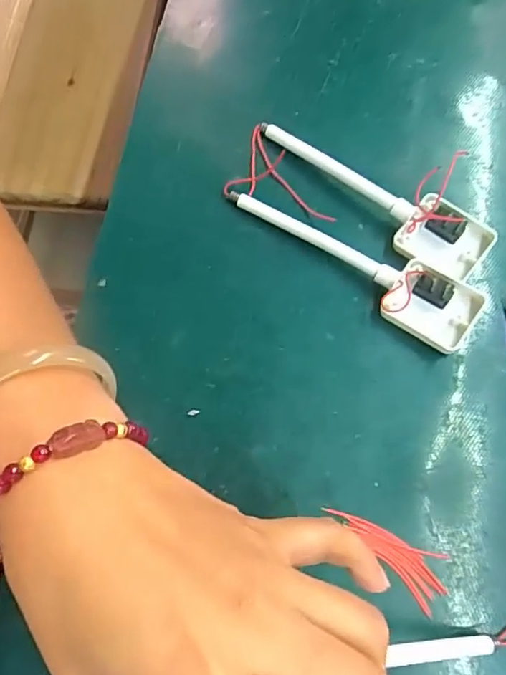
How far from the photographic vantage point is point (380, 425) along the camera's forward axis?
28.2 cm

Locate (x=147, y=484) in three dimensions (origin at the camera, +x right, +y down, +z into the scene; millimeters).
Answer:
(-36, 50, 181)

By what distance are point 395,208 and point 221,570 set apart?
221mm

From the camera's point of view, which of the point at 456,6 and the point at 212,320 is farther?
the point at 456,6

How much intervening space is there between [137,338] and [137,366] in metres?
0.02

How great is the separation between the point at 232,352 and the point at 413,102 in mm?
205

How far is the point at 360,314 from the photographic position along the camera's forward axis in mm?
301

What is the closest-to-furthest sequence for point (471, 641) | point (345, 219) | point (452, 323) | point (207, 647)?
point (207, 647) → point (471, 641) → point (452, 323) → point (345, 219)

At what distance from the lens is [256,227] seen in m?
0.32

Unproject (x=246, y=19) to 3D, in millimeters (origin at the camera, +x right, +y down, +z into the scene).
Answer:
(-4, -216, 357)

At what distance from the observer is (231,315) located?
299 millimetres

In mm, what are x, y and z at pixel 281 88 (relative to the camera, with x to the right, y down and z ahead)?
(18, -162, 342)

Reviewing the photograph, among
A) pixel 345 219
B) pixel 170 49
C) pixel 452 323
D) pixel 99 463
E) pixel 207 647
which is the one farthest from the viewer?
pixel 170 49

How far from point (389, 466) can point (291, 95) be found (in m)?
0.24

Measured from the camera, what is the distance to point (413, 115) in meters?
0.34

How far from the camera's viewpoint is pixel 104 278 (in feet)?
0.99

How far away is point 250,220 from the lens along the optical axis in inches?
12.45

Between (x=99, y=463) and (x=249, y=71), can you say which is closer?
(x=99, y=463)

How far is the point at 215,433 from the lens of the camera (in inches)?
11.06

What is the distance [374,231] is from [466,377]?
10.0 cm

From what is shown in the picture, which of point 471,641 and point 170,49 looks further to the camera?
point 170,49

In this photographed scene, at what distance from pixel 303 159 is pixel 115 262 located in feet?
0.42

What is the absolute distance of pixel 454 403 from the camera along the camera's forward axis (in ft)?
0.93
